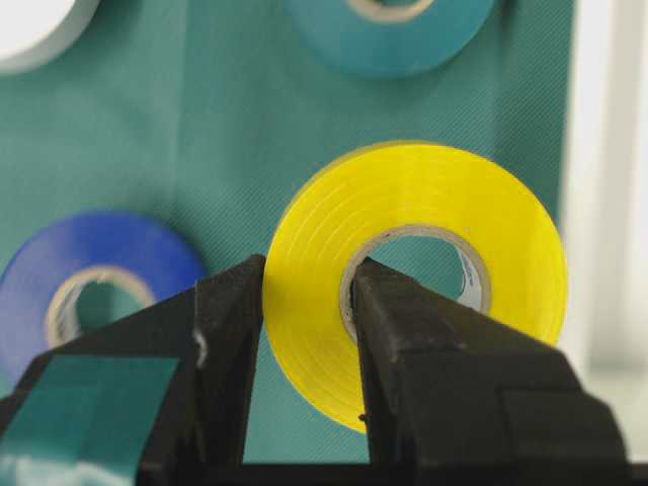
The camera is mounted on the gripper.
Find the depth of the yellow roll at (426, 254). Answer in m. Around 0.242m.
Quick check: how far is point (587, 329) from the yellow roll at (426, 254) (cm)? It comes to 6.3cm.
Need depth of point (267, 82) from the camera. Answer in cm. About 23.6cm from the camera.
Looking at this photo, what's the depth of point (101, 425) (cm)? 7.7cm or so.
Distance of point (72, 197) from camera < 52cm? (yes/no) Yes
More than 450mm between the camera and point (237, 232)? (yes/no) No
